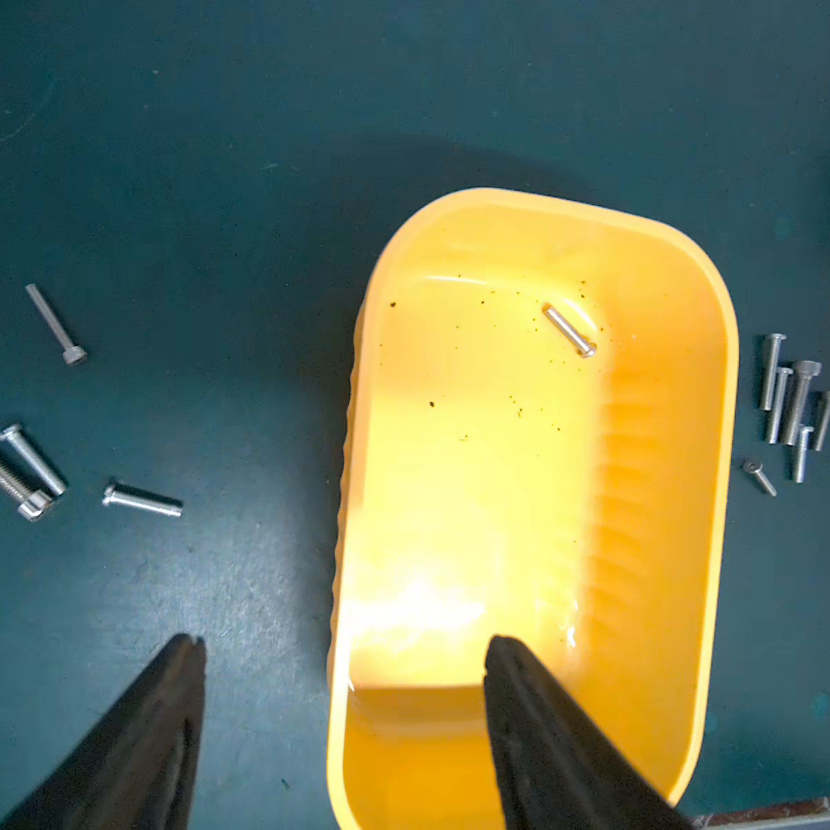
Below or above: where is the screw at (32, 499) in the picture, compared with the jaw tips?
above
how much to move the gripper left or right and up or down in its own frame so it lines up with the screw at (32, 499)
13.1 centimeters to the left / 3.2 centimeters down
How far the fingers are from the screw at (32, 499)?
approximately 16.4 centimeters
